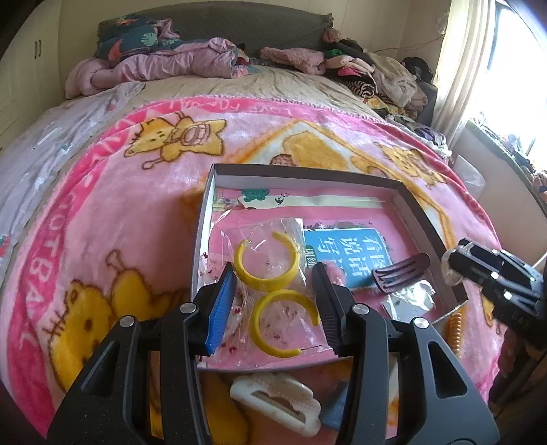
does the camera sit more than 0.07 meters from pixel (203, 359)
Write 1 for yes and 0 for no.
1

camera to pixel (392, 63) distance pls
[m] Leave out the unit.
1.236

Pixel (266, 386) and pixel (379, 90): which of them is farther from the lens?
pixel (379, 90)

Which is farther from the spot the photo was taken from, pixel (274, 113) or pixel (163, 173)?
pixel (274, 113)

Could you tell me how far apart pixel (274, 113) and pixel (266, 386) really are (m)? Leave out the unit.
0.553

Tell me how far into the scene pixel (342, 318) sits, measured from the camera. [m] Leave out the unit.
0.072

